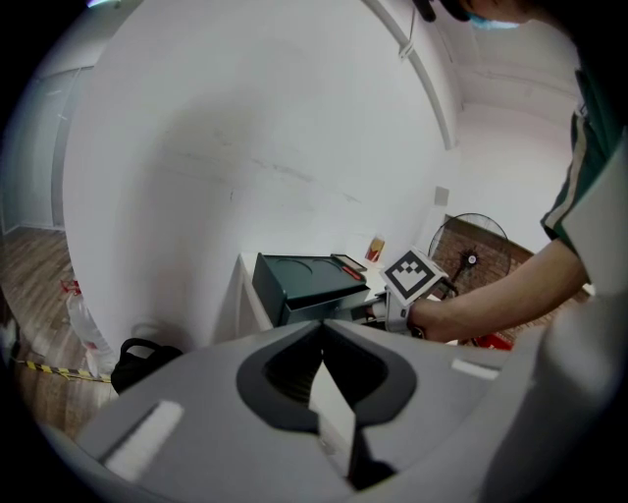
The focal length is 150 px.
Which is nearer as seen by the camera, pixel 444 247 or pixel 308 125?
pixel 308 125

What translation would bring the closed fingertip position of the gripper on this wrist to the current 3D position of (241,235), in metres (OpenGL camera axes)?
(-0.237, 0.102, -0.320)

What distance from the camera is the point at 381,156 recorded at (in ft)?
2.027

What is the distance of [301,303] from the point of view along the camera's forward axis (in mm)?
241

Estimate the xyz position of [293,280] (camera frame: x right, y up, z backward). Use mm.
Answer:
(-41, -55, -274)

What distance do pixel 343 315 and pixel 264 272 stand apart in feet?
0.561

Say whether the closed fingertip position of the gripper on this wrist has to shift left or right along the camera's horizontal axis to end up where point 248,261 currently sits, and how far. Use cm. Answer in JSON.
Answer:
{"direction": "left", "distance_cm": 20.7}

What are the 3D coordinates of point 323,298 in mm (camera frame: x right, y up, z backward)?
(14, -90, -275)

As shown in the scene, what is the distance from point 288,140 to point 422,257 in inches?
18.00

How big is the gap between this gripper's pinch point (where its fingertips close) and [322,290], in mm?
166

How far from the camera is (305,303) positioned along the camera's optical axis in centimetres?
24.7

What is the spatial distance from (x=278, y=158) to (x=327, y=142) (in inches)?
7.55

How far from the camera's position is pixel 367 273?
650 mm

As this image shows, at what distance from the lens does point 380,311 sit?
20.5 cm

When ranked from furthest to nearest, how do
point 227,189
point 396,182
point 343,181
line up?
1. point 396,182
2. point 343,181
3. point 227,189

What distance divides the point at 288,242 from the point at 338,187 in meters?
0.291

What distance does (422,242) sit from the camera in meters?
1.492

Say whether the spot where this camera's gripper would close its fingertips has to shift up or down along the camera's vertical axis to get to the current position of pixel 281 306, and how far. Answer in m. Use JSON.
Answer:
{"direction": "down", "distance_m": 0.034}

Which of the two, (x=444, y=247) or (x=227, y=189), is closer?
(x=227, y=189)

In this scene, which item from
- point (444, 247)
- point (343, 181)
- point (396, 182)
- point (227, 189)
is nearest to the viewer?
point (227, 189)

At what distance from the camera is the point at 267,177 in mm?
400

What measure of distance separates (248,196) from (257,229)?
10.5 centimetres

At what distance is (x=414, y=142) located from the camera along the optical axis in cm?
73.0

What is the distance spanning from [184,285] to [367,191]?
82.4 centimetres

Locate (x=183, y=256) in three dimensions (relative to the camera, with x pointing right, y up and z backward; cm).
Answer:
(-38.5, -1.7, -34.6)

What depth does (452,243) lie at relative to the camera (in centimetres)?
136.2

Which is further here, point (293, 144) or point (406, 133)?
point (406, 133)
